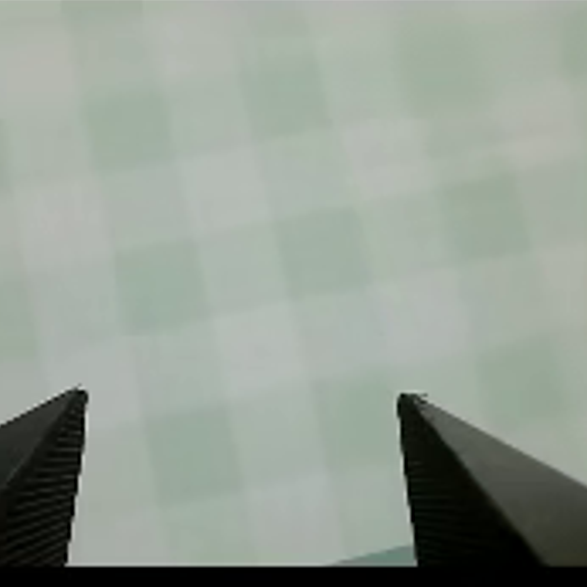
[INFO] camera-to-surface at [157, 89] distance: 38 cm.
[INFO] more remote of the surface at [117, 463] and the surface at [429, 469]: The surface at [117, 463].
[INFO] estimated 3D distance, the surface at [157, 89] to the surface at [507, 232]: 18 cm.
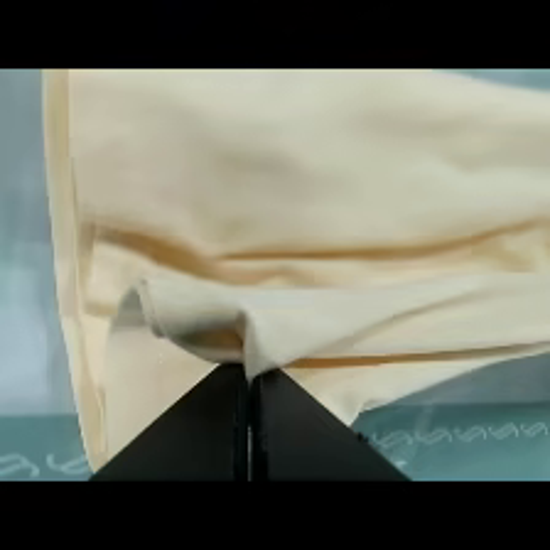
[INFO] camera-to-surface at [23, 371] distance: 21 cm.
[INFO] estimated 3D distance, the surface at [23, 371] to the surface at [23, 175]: 7 cm.
